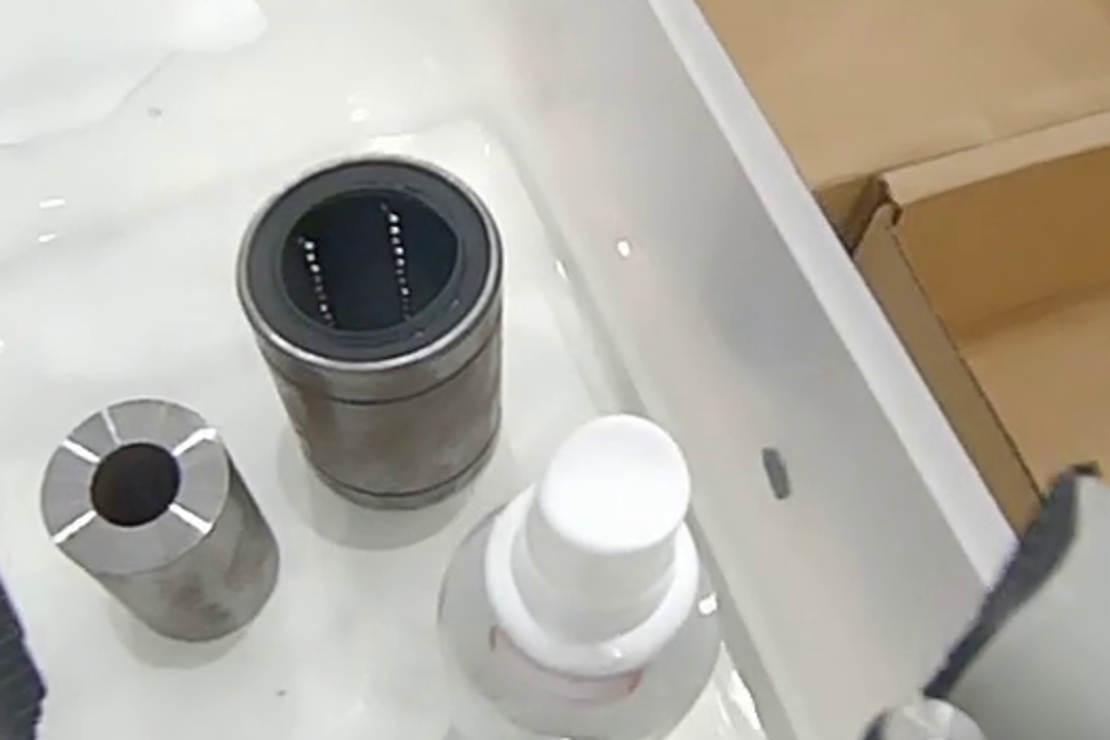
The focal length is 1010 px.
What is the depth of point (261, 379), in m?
0.267
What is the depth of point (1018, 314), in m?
0.257
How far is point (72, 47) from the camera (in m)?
0.237
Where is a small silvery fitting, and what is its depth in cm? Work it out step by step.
Position in the image: (150, 507)
Opposite edges: (71, 433), (265, 598)
Size in the image = sqrt((265 - 71)^2 + (598 - 433)^2) = 255 px
Real size ≈ 5.6 cm
Depth = focal length * real size / size in the image = 1010 * 5.6 / 255 = 22.2 cm
